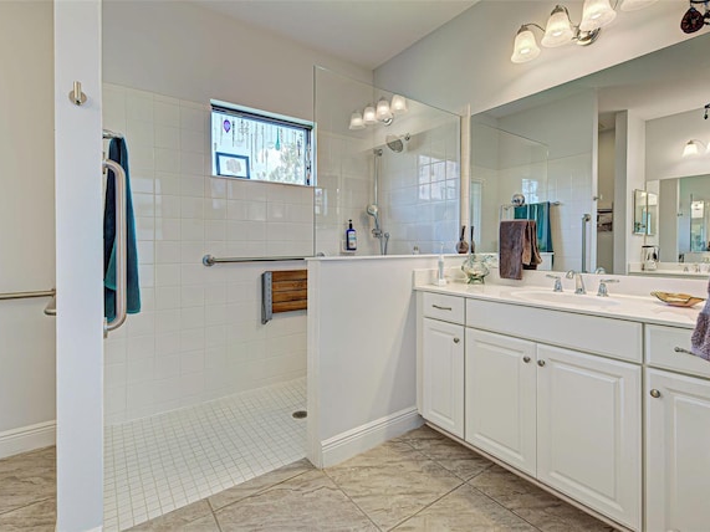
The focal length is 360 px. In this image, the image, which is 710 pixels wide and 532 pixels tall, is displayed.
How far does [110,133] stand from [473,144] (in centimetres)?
210

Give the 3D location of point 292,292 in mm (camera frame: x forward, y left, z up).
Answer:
(2919, 512, -220)

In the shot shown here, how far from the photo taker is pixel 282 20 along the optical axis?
2.56m

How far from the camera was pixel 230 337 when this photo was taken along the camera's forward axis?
8.65 ft

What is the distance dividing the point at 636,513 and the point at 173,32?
134 inches

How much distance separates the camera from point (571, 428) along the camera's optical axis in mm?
1393

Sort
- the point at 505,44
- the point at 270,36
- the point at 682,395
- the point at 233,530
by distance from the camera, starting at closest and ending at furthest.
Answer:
the point at 682,395 < the point at 233,530 < the point at 505,44 < the point at 270,36

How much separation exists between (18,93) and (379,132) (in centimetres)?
197

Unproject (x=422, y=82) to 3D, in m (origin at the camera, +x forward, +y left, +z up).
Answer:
(2.84, -0.53, 1.46)

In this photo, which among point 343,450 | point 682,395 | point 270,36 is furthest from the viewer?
point 270,36

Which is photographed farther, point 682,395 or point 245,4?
point 245,4

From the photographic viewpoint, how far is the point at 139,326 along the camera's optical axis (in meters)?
2.27

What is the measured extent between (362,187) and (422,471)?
5.34 feet

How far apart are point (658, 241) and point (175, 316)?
2.75 meters

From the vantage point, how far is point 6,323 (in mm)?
1818

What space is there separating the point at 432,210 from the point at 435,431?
4.68 feet

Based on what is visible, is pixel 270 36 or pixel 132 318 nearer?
pixel 132 318

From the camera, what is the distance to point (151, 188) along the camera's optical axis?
2.28m

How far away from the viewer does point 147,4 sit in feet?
7.33

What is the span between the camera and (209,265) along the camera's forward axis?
8.26 feet

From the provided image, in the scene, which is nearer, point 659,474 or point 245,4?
point 659,474

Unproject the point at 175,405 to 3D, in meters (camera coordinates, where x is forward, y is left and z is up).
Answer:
(2.40, 1.21, -0.95)

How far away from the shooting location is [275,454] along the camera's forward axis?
1.91m
